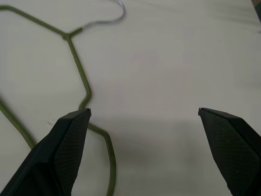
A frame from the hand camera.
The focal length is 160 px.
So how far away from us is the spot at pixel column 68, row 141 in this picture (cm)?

6.8 cm

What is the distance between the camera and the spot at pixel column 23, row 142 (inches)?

4.3 in

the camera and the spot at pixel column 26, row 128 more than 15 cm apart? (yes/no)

No

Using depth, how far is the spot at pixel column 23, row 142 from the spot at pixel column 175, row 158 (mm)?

103 mm

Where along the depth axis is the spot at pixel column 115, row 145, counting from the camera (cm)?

11.7 cm

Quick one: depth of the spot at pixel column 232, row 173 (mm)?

70 mm

